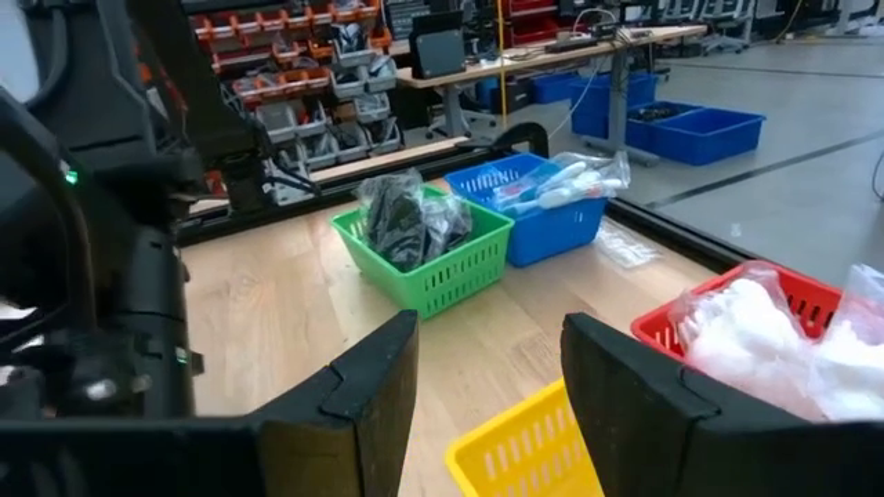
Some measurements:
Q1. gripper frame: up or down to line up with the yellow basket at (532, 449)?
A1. Down.

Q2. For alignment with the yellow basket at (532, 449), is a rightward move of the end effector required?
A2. Yes.

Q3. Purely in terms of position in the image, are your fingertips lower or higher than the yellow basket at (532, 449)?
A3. Higher.

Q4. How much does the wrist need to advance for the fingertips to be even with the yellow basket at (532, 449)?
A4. Around 7.2 centimetres.

